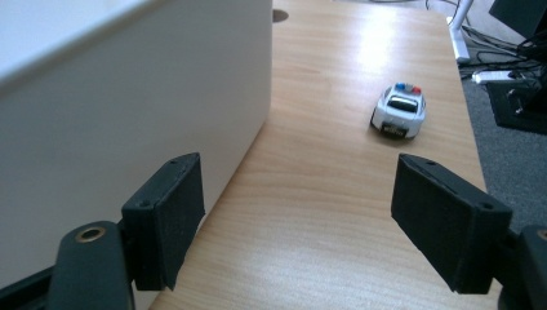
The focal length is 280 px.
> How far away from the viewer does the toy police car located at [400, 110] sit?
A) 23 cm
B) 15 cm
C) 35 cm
A)
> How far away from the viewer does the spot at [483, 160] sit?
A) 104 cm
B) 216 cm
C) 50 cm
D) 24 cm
A)
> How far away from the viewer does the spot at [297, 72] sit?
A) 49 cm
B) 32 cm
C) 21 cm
B)
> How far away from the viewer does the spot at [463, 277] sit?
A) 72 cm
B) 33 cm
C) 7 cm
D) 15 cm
C)
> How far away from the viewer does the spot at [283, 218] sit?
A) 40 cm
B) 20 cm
B)
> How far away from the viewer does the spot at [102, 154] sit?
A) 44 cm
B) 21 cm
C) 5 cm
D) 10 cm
D)
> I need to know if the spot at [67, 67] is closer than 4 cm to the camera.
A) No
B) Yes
A)
